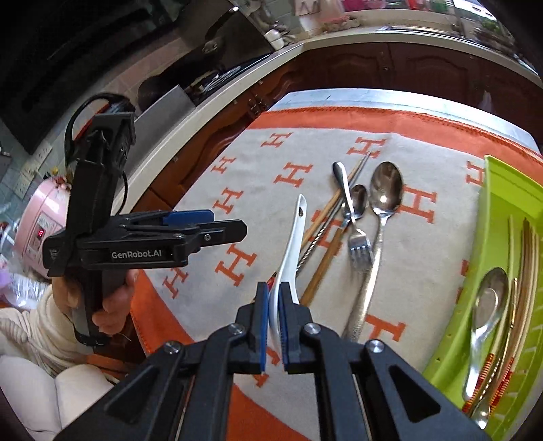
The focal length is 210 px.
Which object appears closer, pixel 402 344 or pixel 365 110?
pixel 402 344

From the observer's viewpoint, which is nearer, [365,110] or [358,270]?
[358,270]

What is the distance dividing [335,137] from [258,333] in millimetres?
311

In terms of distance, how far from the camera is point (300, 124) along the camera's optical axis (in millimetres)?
357

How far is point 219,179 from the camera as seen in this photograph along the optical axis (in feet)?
1.20

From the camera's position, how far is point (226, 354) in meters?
0.06

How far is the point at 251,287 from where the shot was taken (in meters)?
0.22

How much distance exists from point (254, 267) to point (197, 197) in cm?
21.1

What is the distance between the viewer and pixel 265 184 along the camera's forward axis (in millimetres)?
300

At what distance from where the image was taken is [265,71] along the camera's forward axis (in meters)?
0.51

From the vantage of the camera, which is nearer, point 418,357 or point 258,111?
point 418,357

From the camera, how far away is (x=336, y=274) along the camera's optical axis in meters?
0.19

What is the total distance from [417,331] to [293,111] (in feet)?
1.48

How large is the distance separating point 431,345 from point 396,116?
1.086 feet

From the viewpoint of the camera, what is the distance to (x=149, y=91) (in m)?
0.66

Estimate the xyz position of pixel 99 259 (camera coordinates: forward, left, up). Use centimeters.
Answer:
(9.7, 10.9, -1.6)

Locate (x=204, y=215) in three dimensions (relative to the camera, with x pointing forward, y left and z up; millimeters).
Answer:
(227, 77, 21)
